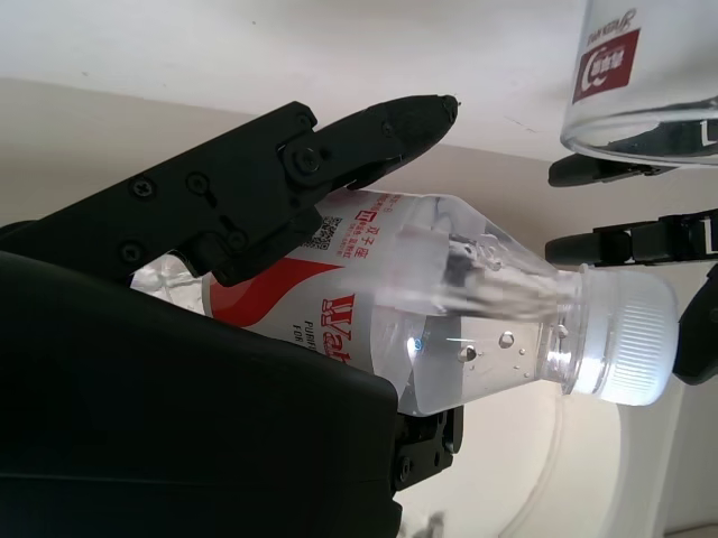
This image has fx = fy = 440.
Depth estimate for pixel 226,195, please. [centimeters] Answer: The camera is 8 cm from pixel 226,195.
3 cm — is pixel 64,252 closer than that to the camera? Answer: no
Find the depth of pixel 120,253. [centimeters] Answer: Approximately 7 cm.
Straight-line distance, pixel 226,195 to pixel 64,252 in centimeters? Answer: It's about 3 cm.
